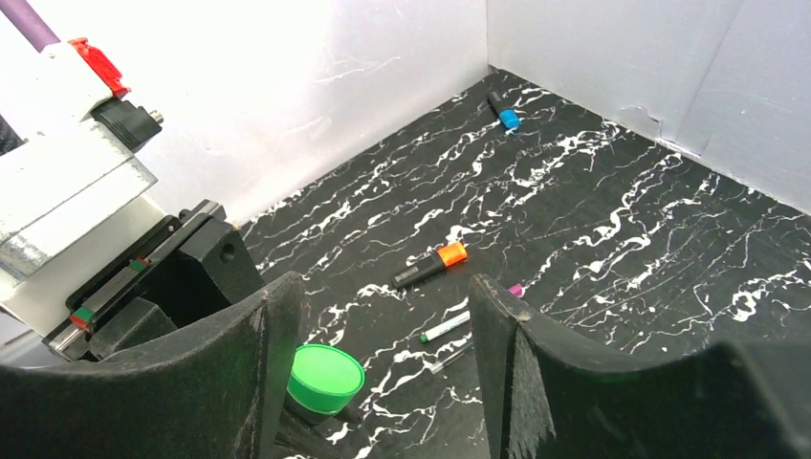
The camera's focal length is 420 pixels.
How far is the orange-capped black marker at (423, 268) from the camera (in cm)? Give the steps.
Real size ~ 10.6 cm
Opposite edges: (393, 285), (463, 247)
Size in the image = sqrt((463 - 393)**2 + (285 - 247)**2) = 80 px
Distance = focal length * real size / size in the image = 420 * 10.6 / 80 = 55.6 cm
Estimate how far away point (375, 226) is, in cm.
62.9
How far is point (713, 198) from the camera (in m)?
0.565
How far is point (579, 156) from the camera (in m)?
0.654
